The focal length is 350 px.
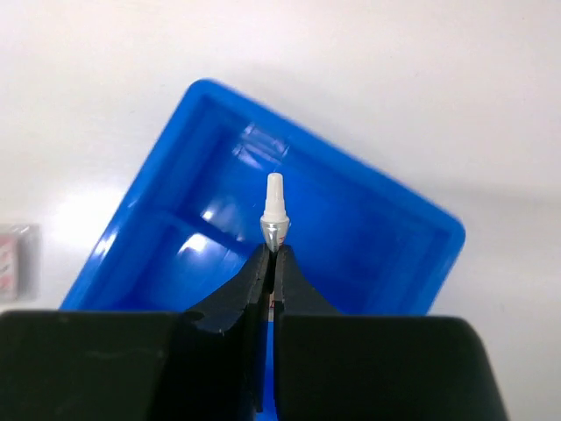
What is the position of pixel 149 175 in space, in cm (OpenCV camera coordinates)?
(-8.3, -1.9, 20.6)

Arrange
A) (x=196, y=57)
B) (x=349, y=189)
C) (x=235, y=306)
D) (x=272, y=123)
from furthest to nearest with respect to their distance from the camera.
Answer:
(x=196, y=57)
(x=349, y=189)
(x=272, y=123)
(x=235, y=306)

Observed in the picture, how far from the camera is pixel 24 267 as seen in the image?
0.281 m

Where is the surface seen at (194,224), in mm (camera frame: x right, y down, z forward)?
(-77, 14, 283)

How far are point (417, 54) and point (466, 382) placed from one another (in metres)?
0.327

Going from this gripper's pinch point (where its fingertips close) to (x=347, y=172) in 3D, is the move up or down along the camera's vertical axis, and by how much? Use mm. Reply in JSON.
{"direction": "up", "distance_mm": 41}

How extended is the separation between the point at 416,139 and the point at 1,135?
1.156 feet

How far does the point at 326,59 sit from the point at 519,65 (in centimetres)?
17.5

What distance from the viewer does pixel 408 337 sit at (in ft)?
0.105

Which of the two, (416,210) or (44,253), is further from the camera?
(44,253)

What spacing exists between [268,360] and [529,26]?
0.387 meters

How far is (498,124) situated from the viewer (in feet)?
0.994

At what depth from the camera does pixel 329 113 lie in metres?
0.297

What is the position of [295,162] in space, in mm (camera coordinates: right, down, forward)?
(6, -37, 285)

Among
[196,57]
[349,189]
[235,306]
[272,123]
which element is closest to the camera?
[235,306]

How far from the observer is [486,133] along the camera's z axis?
302 mm

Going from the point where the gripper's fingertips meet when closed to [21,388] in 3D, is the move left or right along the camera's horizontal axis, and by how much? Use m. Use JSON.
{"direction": "left", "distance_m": 0.017}

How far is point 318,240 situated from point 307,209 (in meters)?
0.028

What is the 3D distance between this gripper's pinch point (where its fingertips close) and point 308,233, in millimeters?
140

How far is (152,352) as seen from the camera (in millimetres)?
31

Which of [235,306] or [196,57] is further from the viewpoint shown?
[196,57]

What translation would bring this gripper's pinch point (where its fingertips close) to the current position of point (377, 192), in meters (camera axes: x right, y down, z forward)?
(0.061, -0.029, 0.064)

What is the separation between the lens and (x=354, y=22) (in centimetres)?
30.0

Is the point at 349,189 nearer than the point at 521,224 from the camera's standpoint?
Yes

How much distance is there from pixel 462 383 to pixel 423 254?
22.7cm

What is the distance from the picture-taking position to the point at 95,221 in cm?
28.5

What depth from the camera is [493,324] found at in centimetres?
29.6
